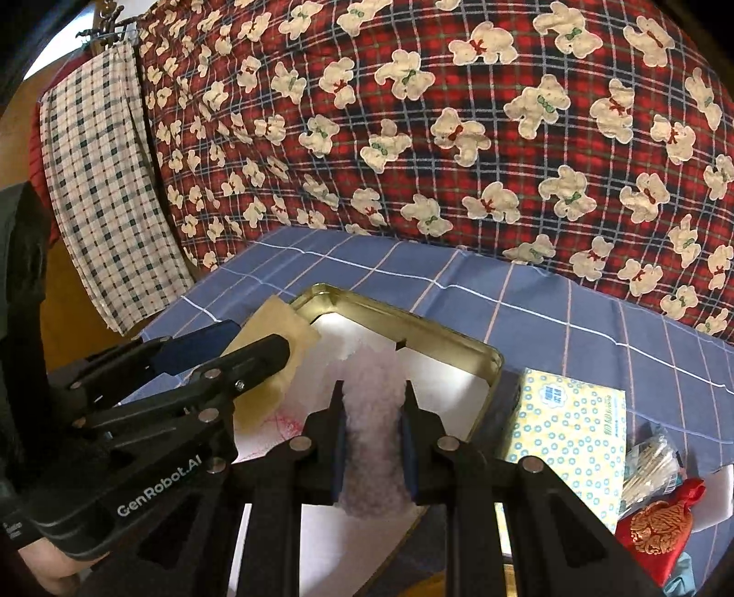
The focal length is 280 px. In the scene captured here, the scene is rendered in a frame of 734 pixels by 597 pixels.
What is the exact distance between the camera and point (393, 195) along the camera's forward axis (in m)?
0.38

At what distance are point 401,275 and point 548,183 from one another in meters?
0.23

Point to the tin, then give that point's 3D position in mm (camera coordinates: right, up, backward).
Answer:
(441, 335), at (57, -16, -223)

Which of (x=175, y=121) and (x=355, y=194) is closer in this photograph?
(x=355, y=194)

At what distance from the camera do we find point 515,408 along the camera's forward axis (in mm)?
163

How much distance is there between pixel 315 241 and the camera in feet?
1.57

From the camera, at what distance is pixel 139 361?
11.0 centimetres

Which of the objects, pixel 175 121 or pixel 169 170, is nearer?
pixel 175 121

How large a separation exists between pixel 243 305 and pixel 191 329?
85 mm

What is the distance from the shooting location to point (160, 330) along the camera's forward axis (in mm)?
339

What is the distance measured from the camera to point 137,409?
6.7 centimetres

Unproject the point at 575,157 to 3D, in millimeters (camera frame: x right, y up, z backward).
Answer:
(229, 177, -215)

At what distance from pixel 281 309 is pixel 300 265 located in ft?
0.88

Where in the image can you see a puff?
[374,413]

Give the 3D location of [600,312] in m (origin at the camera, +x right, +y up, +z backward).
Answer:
(0.293, 0.005, -0.272)

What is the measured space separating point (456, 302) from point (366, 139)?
0.25 meters

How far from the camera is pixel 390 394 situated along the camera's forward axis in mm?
100

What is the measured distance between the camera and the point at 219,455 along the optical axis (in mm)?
69

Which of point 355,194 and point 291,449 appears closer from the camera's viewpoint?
point 291,449
